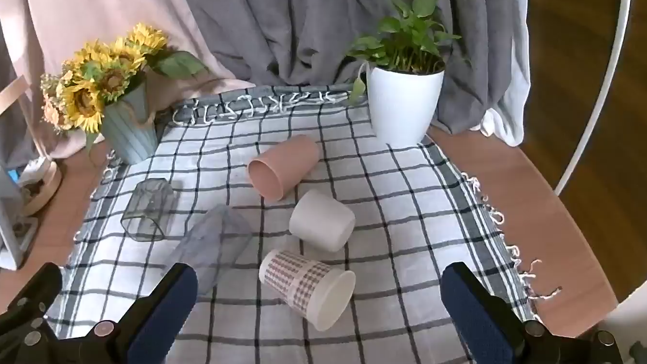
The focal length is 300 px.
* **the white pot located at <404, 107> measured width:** 12cm.
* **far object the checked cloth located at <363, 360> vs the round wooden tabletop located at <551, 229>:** The round wooden tabletop.
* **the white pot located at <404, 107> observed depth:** 47cm.
